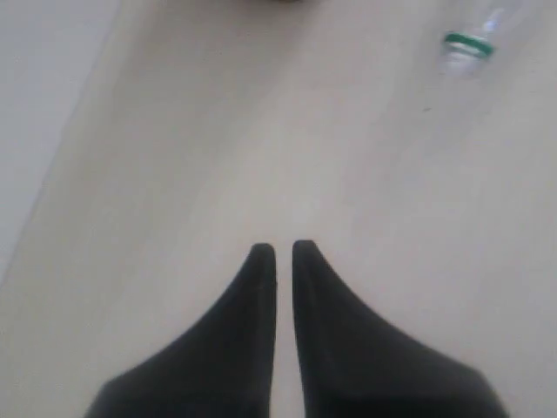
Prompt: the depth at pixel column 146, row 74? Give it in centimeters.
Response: 52.3 centimeters from the camera.

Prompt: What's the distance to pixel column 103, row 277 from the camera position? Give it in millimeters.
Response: The depth is 503 millimeters.

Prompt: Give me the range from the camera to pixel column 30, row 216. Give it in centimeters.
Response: 60.8 centimeters or so.

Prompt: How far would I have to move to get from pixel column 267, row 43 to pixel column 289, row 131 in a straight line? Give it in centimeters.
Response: 9.7 centimeters or so.

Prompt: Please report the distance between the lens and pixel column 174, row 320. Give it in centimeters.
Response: 43.2 centimeters from the camera.

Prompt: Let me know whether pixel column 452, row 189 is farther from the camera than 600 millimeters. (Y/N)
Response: N

